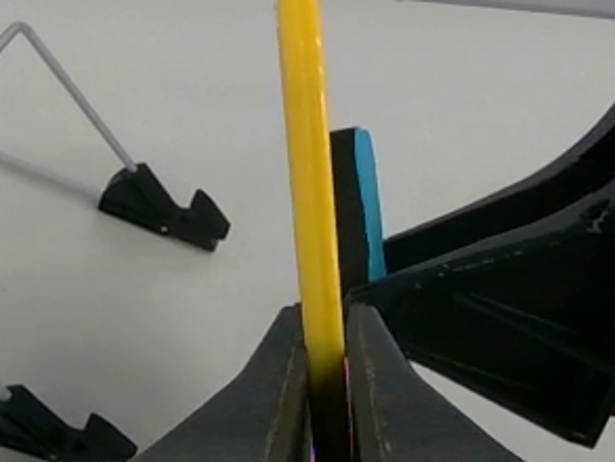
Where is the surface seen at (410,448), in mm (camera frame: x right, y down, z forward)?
(11, 22, 84)

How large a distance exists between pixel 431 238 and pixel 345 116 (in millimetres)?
343

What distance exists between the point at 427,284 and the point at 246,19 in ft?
1.452

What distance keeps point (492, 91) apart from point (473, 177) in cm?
11.6

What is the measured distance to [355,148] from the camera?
0.820ft

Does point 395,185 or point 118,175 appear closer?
point 118,175

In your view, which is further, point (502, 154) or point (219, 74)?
point (502, 154)

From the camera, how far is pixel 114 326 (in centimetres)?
43.6

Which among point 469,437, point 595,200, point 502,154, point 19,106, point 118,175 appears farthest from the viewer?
point 502,154

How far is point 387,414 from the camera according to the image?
0.094 metres

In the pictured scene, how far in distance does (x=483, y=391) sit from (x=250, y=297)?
0.844 ft

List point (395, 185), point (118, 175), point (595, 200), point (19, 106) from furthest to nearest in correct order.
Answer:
point (395, 185) → point (19, 106) → point (118, 175) → point (595, 200)

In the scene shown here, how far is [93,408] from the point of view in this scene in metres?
0.404

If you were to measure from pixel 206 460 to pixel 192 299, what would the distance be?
38.5cm

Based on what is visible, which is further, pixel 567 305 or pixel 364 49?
pixel 364 49

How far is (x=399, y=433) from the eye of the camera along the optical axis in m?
0.088

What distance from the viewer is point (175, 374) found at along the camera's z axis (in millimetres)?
430

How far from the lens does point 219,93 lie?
0.571 meters

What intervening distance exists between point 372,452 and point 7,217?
40.8 centimetres

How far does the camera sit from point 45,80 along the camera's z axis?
52.3cm

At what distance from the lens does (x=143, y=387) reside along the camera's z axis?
42.0 centimetres

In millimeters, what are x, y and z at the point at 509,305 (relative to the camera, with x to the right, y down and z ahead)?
(57, 21, 230)

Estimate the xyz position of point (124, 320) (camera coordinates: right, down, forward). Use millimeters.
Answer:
(-96, 47, 439)
